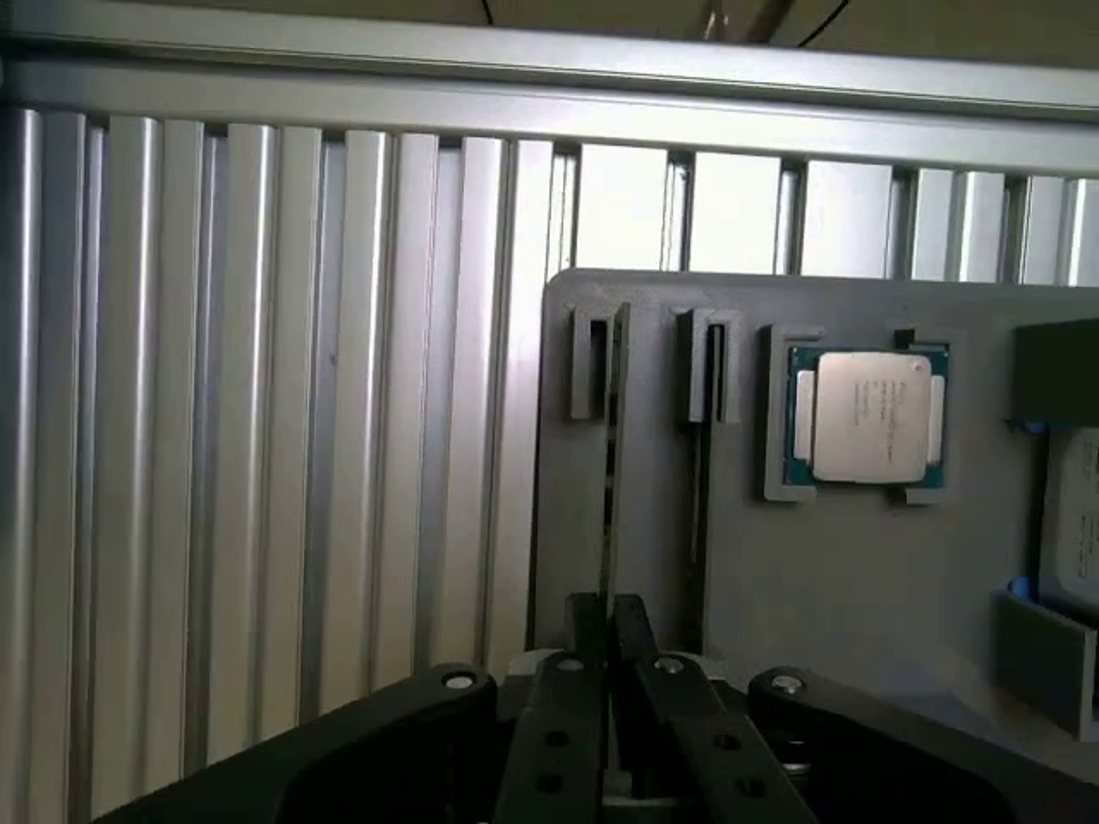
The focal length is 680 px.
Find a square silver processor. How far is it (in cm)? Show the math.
Location: (871, 412)
Endpoints: (873, 352), (873, 483)
Span in pixels = 483 - 352 = 131 px
Real span ≈ 4.2 cm
Distance from the camera = focal length * real span / span in pixels = 680 * 4.2 / 131 = 21.8 cm
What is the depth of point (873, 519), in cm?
23.0
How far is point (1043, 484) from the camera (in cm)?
23.1
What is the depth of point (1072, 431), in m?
0.21
